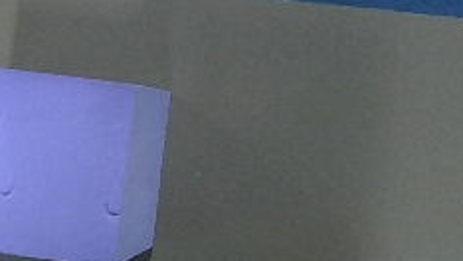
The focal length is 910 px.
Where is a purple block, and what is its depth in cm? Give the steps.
Location: (52, 169)
Opposite edges: (42, 257), (65, 79)
Apparent size = sqrt((65 - 42)^2 + (257 - 79)^2) = 179 px
True size: about 5.9 cm
Distance = focal length * true size / apparent size = 910 * 5.9 / 179 = 30.0 cm
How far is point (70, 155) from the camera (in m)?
0.301
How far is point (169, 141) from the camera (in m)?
0.358
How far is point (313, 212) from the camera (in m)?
0.348
